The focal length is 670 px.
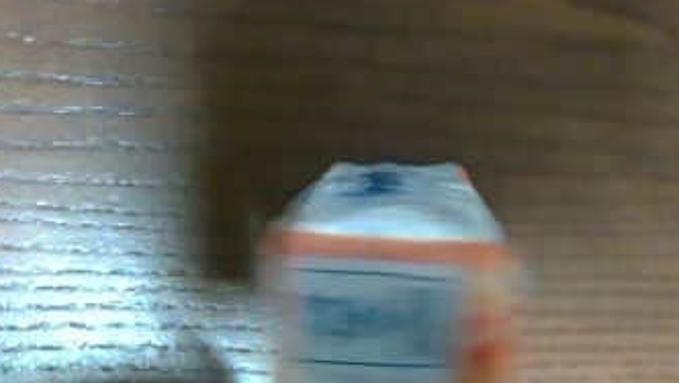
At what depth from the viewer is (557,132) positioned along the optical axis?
0.405ft

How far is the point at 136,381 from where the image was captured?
122 millimetres

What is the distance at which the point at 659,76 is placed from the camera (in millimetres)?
124

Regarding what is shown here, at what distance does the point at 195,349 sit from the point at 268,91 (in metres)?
0.049

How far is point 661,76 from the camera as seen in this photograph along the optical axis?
124 mm

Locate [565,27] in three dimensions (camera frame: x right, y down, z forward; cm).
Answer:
(4.1, -3.0, 12.1)

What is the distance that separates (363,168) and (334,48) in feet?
0.071

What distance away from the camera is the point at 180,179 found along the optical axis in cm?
11.7

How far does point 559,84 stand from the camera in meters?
0.122

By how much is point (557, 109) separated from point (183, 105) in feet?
0.222

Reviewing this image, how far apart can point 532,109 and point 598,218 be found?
0.026 m

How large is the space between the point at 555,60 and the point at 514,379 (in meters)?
0.063

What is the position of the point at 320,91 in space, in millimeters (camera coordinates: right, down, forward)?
(-3, -17, 118)

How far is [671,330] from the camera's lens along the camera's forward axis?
0.436 ft

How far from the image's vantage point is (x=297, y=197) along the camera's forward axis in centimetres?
12.0

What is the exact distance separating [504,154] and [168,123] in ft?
0.198

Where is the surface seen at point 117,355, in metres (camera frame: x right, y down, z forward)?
(-0.040, 0.030, 0.121)

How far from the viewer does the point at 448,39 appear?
119mm
